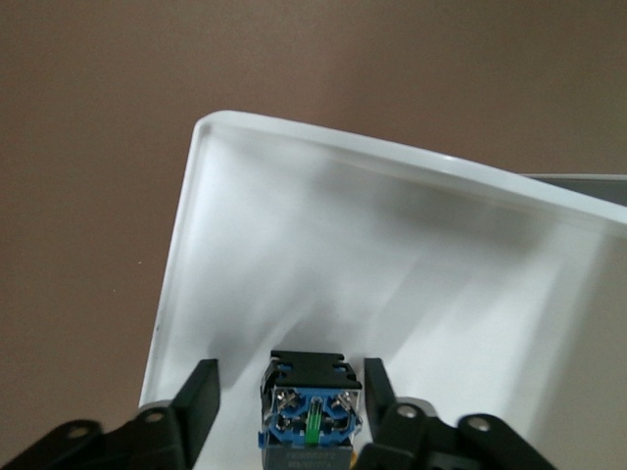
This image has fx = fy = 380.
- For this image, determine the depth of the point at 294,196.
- Estimated at 150 mm.
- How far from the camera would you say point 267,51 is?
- Looks like 332 mm.
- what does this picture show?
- a black two-fingered gripper with a small blue and black electrical-looking part between its fingers, over a white tray on a brown surface.
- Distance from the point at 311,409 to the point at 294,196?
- Roughly 80 mm.
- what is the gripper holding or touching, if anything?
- it looks like a small black and blue part with a clear casing
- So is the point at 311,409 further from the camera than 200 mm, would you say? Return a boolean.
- false
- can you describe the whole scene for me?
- a white tray or shallow bin with raised edges sits on a plain brown surface, with a bit of something grey behind it on the right. at the bottom, two black gripper fingers are on either side of a small black and blue part with a clear casing and a green piece in the middle. soft shadows fall across the inside of the tray.
